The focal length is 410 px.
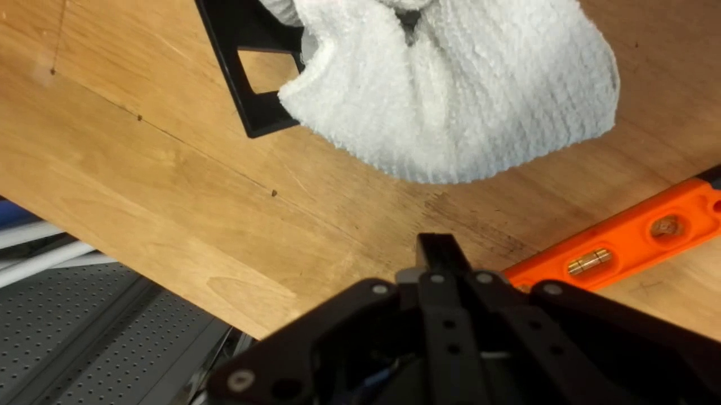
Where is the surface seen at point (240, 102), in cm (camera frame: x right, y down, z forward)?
(-5.9, -5.0, 20.0)

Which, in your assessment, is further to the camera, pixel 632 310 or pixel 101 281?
pixel 101 281

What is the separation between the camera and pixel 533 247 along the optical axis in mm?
331

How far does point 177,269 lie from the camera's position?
0.402m

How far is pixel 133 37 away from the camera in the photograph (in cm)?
33.7

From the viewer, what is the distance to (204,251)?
390 mm

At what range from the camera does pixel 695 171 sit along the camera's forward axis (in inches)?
11.51

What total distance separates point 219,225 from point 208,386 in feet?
1.024

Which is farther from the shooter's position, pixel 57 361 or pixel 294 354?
pixel 57 361

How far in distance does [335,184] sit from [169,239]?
6.90 inches

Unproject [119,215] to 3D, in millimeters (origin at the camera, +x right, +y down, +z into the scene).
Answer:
(-232, 10, 395)

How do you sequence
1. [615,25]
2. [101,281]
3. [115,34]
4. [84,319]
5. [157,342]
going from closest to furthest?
[615,25], [115,34], [84,319], [101,281], [157,342]

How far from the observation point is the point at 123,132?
366mm

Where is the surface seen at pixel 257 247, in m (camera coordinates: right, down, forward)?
(-0.096, 0.039, 0.378)

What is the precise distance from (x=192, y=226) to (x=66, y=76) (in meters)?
0.167

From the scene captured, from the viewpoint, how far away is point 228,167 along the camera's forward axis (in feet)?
1.174

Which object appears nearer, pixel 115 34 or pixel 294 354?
pixel 294 354

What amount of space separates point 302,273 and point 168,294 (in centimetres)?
89.9

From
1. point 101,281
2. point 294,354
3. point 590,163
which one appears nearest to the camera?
point 294,354

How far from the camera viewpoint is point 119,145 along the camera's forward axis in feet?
1.218

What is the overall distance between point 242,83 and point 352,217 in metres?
0.172

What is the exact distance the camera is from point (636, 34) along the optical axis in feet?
0.896

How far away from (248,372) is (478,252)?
280 mm
